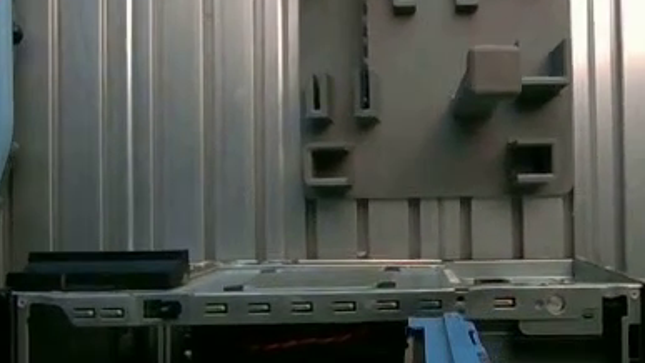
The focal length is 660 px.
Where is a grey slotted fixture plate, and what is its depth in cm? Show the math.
Pixel: (457, 17)
Opposite edges: (300, 59), (568, 52)
Span in pixels = √((568 - 300)² + (59 - 52)²) = 268 px
True span ≈ 20.1 cm
Depth = focal length × true span / span in pixels = 660 × 20.1 / 268 = 49.5 cm
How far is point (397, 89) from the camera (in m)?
0.50
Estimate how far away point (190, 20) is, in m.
0.51
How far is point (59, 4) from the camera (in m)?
0.51
